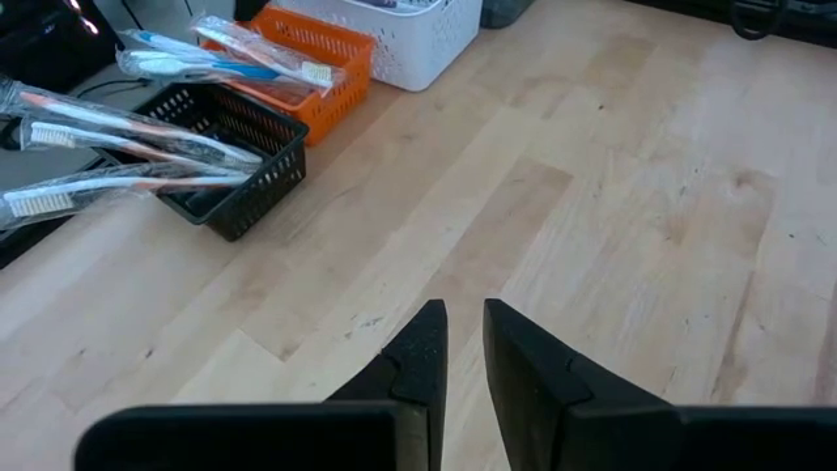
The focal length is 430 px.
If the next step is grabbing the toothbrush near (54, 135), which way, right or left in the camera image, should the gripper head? left
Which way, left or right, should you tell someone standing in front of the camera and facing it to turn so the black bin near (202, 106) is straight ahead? right
